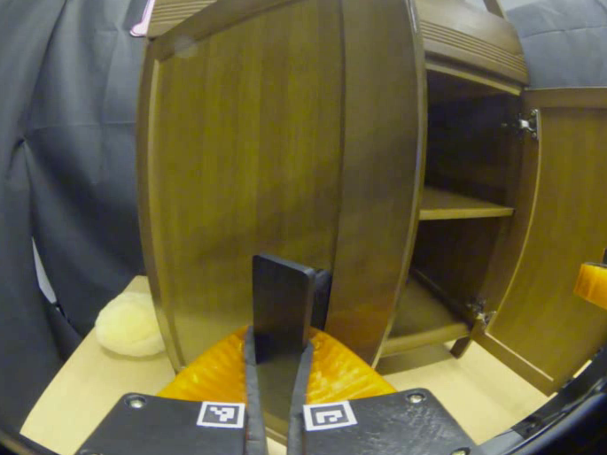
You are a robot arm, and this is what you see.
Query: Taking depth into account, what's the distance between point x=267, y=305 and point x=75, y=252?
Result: 0.920 m.
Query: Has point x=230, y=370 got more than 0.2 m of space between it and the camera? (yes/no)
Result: No.
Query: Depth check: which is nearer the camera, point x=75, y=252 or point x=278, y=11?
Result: Point x=278, y=11.
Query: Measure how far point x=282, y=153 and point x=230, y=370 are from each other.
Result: 0.138 m.
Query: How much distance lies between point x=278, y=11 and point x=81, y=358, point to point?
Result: 0.700 m.
